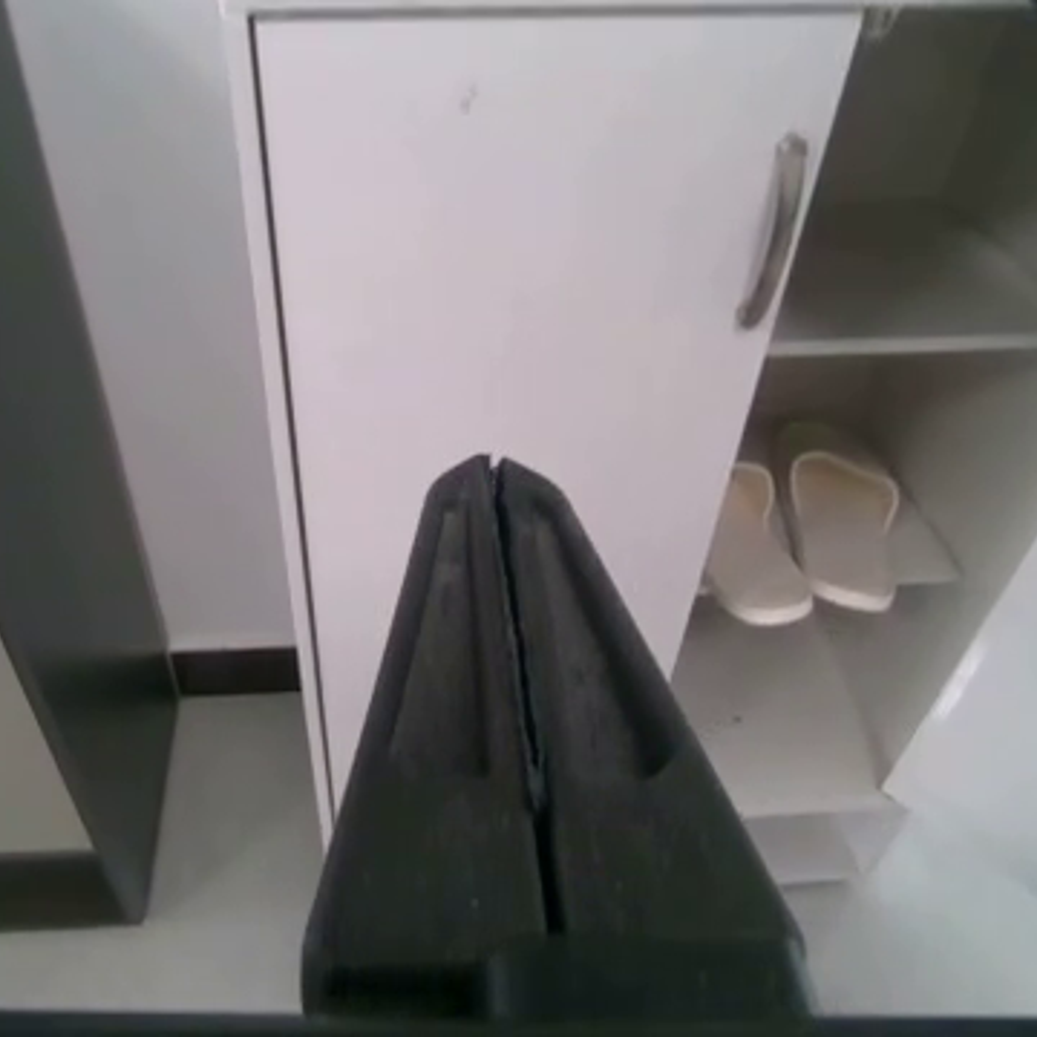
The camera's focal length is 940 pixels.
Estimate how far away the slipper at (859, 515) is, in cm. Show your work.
Physical size: about 8.6 cm
Edge pixels: (789, 523), (898, 512)
Size in pixels = sqrt((898 - 789)^2 + (523 - 512)^2) = 110 px
Distance from the camera = focal length * physical size / size in pixels = 940 * 8.6 / 110 = 73.5 cm
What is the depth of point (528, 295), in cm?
44.1
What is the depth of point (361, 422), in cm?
48.2
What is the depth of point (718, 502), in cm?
53.9
